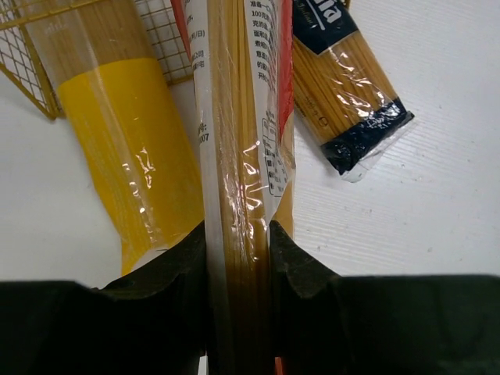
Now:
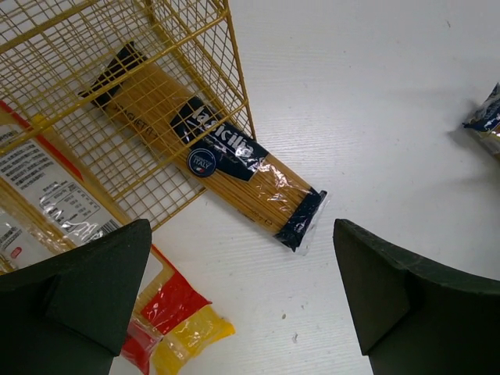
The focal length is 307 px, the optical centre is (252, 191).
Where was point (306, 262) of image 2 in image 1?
[346, 197]
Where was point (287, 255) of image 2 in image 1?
[327, 179]
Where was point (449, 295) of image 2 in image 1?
on the gripper
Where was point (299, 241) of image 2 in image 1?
[352, 164]
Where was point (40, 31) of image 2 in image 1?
out of view
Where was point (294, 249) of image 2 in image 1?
[341, 172]
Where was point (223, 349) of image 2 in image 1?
hidden
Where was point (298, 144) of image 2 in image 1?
[398, 47]
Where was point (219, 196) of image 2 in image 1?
hidden
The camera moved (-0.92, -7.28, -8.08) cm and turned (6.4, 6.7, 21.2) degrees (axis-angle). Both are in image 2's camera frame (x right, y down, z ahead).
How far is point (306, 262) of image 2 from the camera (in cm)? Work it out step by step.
Same point in image 1: (346, 197)
Lens distortion: small
Corrected for the turn = (346, 197) rotated by (-6.4, -6.7, -21.2) degrees = (311, 203)
Parallax in y = 203 − 262 = -59 px
Pixels from centre = 203 − 191 = 12 px
Depth = (focal length × move down − pixels from centre × move ahead) ÷ parallax = (307 × (-7.28) − 12 × (-8.08)) ÷ (-59) = (-2234.96 − (-96.96)) ÷ (-59) = -2138 ÷ (-59) = 36.2 cm
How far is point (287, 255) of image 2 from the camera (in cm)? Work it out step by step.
Same point in image 1: (327, 179)
Lens distortion: small
Corrected for the turn = (327, 179) rotated by (-6.4, -6.7, -21.2) degrees = (288, 193)
Parallax in y = 193 − 255 = -62 px
Pixels from centre = 193 − 191 = 2 px
Depth = (focal length × move down − pixels from centre × move ahead) ÷ parallax = (307 × (-7.28) − 2 × (-8.08)) ÷ (-62) = (-2234.96 − (-16.16)) ÷ (-62) = -2218.8 ÷ (-62) = 35.8 cm
